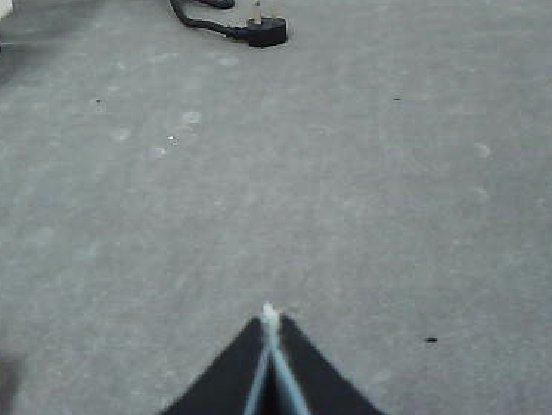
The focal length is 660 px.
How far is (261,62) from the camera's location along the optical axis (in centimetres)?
56.0

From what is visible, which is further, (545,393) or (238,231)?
(238,231)

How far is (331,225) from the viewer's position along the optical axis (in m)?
0.362

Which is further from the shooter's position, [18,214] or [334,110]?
[334,110]

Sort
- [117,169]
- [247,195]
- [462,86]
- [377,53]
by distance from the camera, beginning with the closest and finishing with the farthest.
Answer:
[247,195] < [117,169] < [462,86] < [377,53]

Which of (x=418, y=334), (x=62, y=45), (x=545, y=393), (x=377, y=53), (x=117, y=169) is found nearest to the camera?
(x=545, y=393)

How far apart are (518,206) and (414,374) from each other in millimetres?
141

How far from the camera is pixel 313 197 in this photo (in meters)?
0.387

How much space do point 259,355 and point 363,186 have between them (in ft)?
0.957

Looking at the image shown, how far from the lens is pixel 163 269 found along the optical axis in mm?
336

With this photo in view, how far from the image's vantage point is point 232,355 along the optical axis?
0.109 meters

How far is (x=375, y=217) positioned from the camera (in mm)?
367

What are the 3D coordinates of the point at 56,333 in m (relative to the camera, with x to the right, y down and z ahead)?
(-0.099, 0.057, 0.302)

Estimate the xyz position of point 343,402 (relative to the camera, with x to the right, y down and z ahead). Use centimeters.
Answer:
(0.9, 2.7, 9.3)

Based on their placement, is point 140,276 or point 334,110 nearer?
point 140,276

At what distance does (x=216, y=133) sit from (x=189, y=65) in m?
0.127

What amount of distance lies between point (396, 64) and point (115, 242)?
0.298 metres

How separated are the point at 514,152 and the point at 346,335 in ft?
0.636

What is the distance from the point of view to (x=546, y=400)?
262 millimetres

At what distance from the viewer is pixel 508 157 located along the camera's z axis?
415 mm

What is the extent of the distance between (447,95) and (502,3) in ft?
0.749

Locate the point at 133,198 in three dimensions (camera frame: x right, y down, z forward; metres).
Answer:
(-0.084, -0.005, 0.392)

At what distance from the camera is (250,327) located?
0.120 meters
